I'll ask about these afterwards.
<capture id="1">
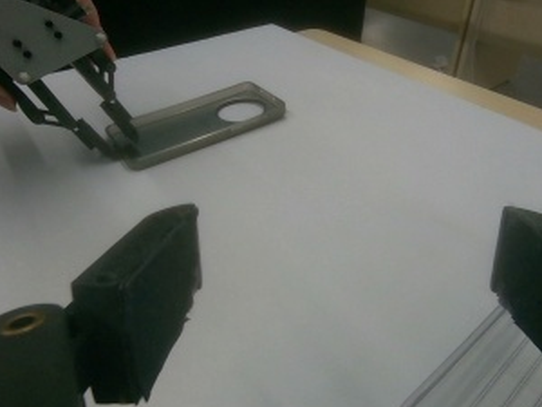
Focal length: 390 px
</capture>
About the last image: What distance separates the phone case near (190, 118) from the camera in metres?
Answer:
Roughly 0.410 m.
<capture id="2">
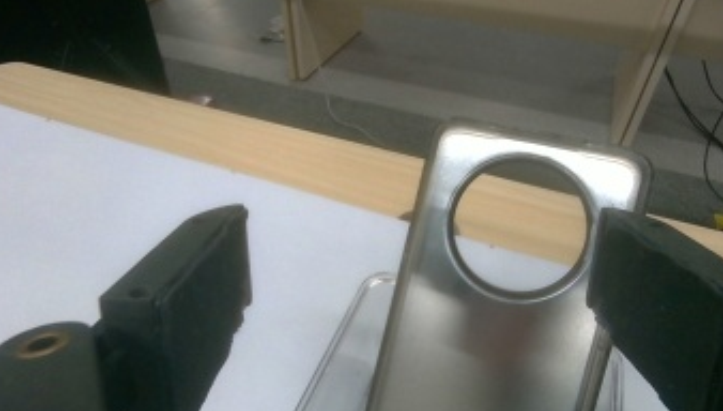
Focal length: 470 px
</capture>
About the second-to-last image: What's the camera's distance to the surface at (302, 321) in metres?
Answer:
Roughly 0.227 m.
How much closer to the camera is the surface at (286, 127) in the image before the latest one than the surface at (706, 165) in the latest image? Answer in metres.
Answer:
1.047 m.
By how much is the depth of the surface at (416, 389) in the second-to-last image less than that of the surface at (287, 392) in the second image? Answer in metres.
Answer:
0.043 m.
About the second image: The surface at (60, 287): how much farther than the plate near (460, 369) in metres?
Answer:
Roughly 0.107 m.
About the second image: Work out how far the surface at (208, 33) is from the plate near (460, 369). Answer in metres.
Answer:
Roughly 2.374 m.
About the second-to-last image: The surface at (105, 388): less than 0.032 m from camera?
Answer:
No.
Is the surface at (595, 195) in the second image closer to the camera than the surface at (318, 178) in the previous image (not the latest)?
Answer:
Yes.
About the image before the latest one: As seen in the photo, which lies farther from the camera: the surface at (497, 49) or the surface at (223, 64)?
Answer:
The surface at (497, 49).
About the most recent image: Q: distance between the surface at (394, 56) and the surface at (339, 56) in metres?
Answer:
Roughly 0.247 m.
